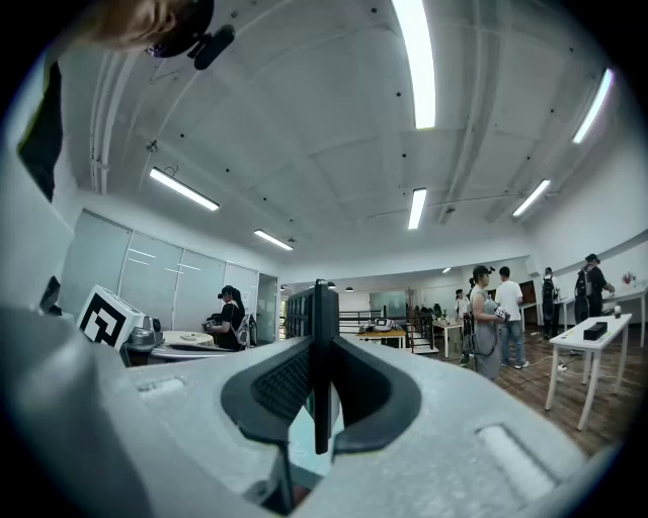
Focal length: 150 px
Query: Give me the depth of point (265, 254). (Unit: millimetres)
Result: around 4701 millimetres
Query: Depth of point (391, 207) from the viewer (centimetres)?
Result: around 355 centimetres
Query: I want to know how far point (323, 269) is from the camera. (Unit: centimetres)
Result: around 476 centimetres
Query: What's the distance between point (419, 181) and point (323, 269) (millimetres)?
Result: around 3463 millimetres
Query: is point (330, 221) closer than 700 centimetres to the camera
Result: yes
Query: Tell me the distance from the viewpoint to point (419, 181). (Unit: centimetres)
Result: around 262 centimetres
